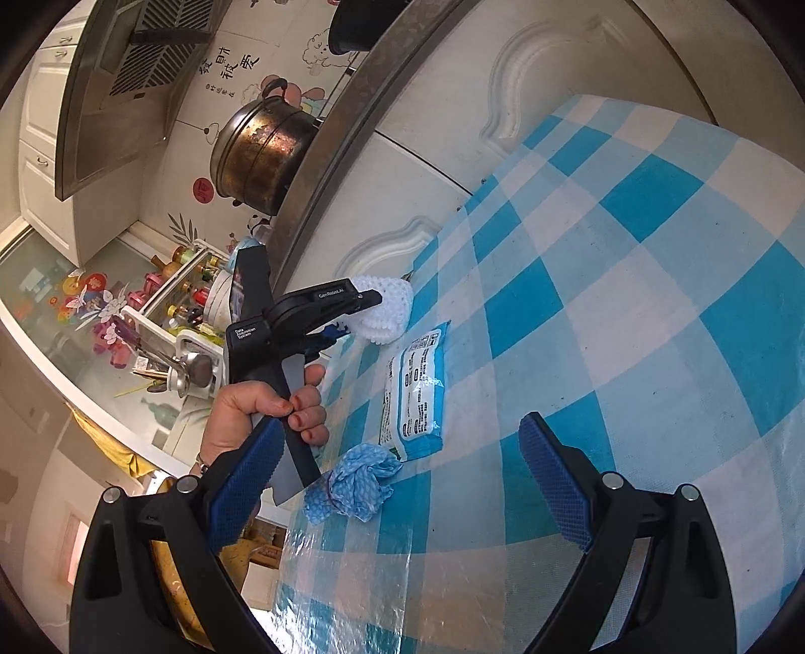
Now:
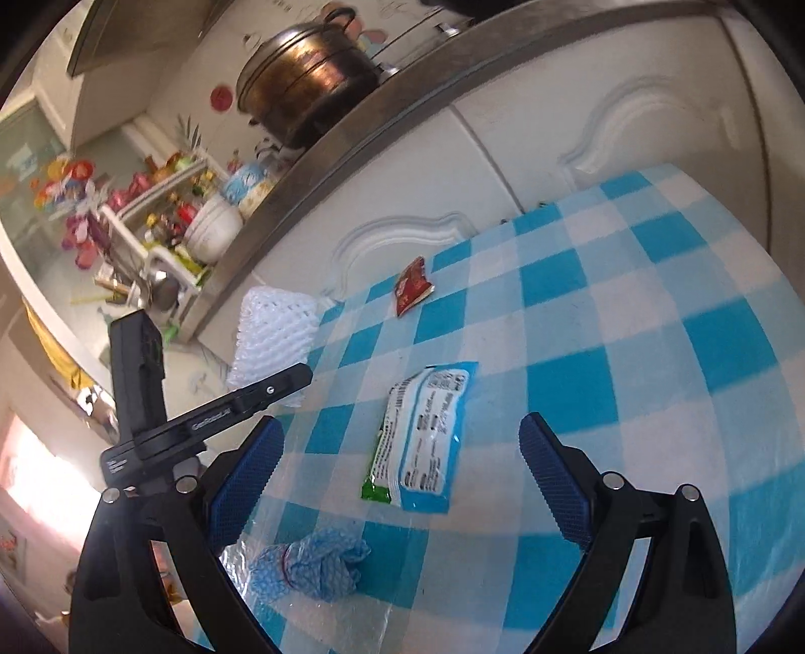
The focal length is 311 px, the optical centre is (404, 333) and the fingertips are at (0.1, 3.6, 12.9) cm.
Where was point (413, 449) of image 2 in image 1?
[405, 403]
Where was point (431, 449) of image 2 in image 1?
[417, 397]
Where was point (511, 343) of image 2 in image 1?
[472, 294]
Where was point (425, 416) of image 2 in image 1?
[409, 373]
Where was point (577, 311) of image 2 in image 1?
[516, 243]
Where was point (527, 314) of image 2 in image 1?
[480, 266]
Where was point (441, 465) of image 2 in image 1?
[428, 407]
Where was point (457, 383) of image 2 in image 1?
[432, 340]
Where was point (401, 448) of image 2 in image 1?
[396, 407]
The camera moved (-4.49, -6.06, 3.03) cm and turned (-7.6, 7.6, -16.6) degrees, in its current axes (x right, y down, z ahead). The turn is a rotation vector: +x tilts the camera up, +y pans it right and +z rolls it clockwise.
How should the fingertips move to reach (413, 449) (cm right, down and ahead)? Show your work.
Same point in image 1: (405, 403)
Lens distortion: small
Corrected for the turn = (405, 403) rotated by (7.6, -7.6, 16.6) degrees = (350, 353)
Disparity in y = 353 - 449 = -96 px
Pixels from centre = 353 - 333 = 20 px
Depth = (focal length * move down - pixels from centre * move ahead) / disparity = (311 * (-6.06) - 20 * 3.03) / (-96) = (-1884.66 - 60.6) / (-96) = -1945.26 / (-96) = 20.3 cm
Right of the camera ~ 0.6 cm
Down from the camera ~ 8.0 cm
From the fingertips = (right, down, depth) - fingertips = (0.6, 8.0, 20.3) - (0.1, 3.6, 12.9) = (0.5, 4.4, 7.4) cm
Between the fingers? no
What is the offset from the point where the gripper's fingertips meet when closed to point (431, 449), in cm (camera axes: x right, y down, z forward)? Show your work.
Same point in image 1: (417, 397)
Lens distortion: small
Corrected for the turn = (417, 397) rotated by (7.6, -7.6, 16.6) degrees = (364, 351)
Disparity in y = 351 - 449 = -98 px
Pixels from centre = 351 - 333 = 18 px
Depth = (focal length * move down - pixels from centre * move ahead) / disparity = (311 * (-6.06) - 18 * 3.03) / (-98) = (-1884.66 - 54.54) / (-98) = -1939.2 / (-98) = 19.8 cm
Right of the camera ~ 1.8 cm
Down from the camera ~ 7.8 cm
From the fingertips = (right, down, depth) - fingertips = (1.8, 7.8, 19.8) - (0.1, 3.6, 12.9) = (1.7, 4.2, 6.9) cm
Between the fingers? no
